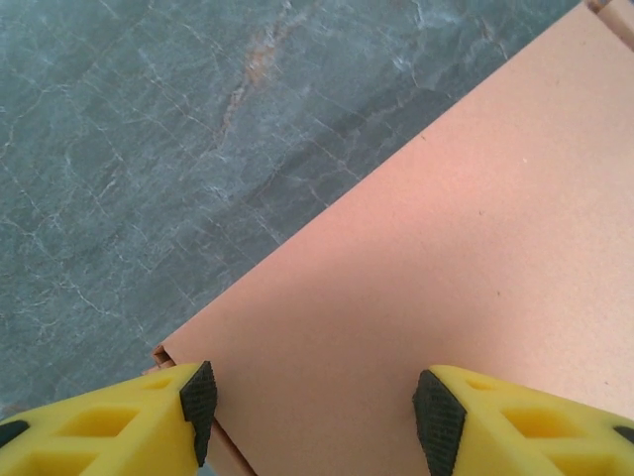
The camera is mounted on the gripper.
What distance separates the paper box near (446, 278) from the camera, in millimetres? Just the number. 98
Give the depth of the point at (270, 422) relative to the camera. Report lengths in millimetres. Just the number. 97
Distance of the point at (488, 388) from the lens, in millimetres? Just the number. 76
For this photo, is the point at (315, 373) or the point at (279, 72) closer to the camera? point at (315, 373)
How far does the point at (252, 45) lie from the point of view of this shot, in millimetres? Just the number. 146
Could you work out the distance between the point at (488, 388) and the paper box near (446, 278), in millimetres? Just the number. 29
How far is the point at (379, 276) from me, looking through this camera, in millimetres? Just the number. 98
